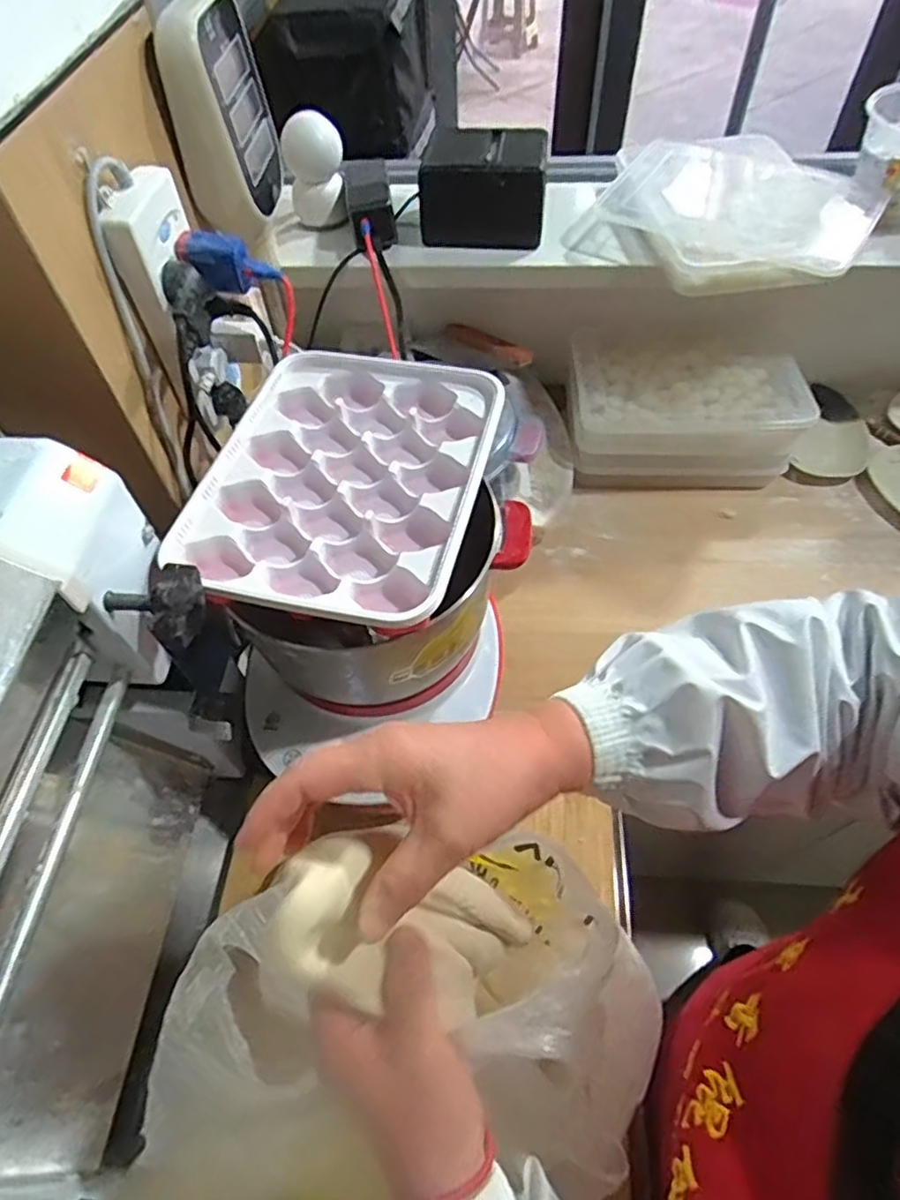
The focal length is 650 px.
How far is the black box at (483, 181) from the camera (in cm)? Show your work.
Endpoints: (418, 187), (545, 187)
Physical size ≈ 15.4 cm
Apparent size = 545 - 418 = 127 px
Depth = focal length × physical size / apparent size = 650 × 15.4 / 127 = 78.8 cm
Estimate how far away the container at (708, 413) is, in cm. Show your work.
Endpoints: (568, 405), (819, 416)
Physical size ≈ 35.0 cm
Apparent size = √((819 - 568)² + (416 - 405)²) = 251 px
Depth = focal length × physical size / apparent size = 650 × 35.0 / 251 = 90.6 cm
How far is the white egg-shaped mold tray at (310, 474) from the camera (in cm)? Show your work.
Endpoints: (183, 506), (455, 565)
Physical size ≈ 23.6 cm
Apparent size = √((455 - 183)² + (565 - 506)²) = 278 px
Depth = focal length × physical size / apparent size = 650 × 23.6 / 278 = 55.2 cm
